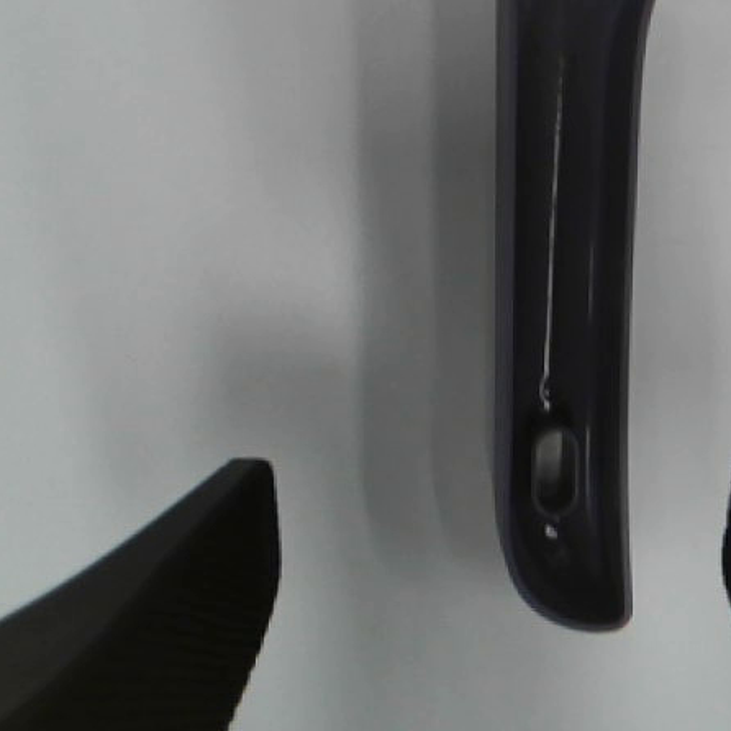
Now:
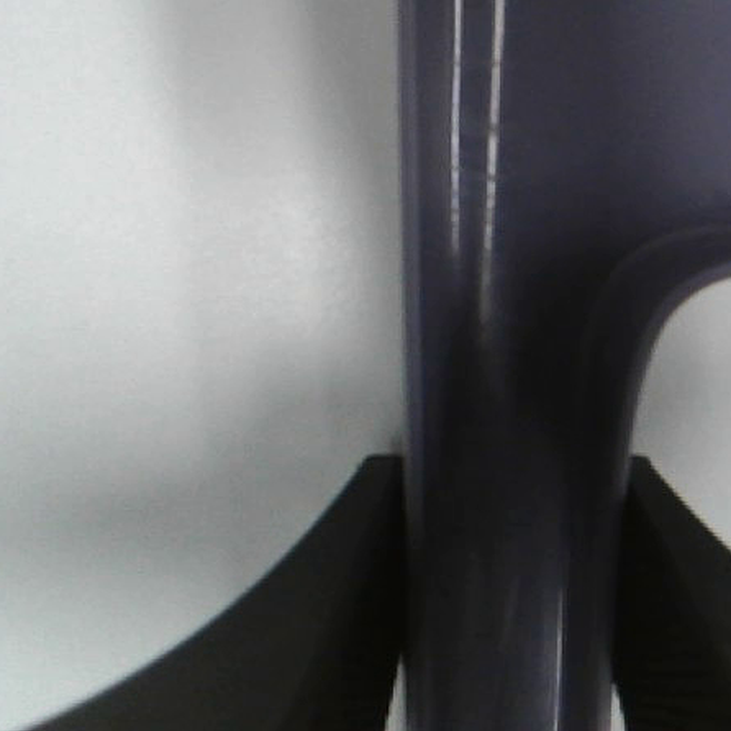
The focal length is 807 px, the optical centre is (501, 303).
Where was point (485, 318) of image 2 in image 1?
[558, 28]
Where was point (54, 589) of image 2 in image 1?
[254, 189]
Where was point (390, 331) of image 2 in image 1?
[493, 40]
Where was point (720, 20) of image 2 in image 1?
out of view
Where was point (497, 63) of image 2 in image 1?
out of view
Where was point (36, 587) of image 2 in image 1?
[242, 186]
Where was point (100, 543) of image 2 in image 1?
[289, 160]
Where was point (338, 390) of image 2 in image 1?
[455, 76]
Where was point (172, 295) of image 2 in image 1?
out of view
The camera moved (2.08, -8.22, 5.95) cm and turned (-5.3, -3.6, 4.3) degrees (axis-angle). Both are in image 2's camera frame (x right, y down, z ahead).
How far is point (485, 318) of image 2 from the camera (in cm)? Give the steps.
Same point in image 1: (558, 28)
Lens distortion: small
Corrected for the turn = (558, 28) rotated by (5.3, 3.6, -4.3) degrees = (588, -66)
Shift in y = -66 − 318 = -384 px
Pixels from centre = -66 − 303 = -369 px
Depth = (focal length × move down − pixels from centre × move ahead) ÷ shift = (807 × (-8.22) − (-369) × 5.95) ÷ (-384) = (-6633.54 − (-2195.55)) ÷ (-384) = -4437.99 ÷ (-384) = 11.6 cm
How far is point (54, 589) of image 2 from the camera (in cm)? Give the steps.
Same point in image 1: (254, 189)
Lens distortion: small
Corrected for the turn = (254, 189) rotated by (5.3, 3.6, -4.3) degrees = (294, 131)
Shift in y = 131 − 589 = -458 px
Pixels from centre = 131 − 303 = -172 px
Depth = (focal length × move down − pixels from centre × move ahead) ÷ shift = (807 × (-8.22) − (-172) × 5.95) ÷ (-458) = (-6633.54 − (-1023.4)) ÷ (-458) = -5610.14 ÷ (-458) = 12.2 cm
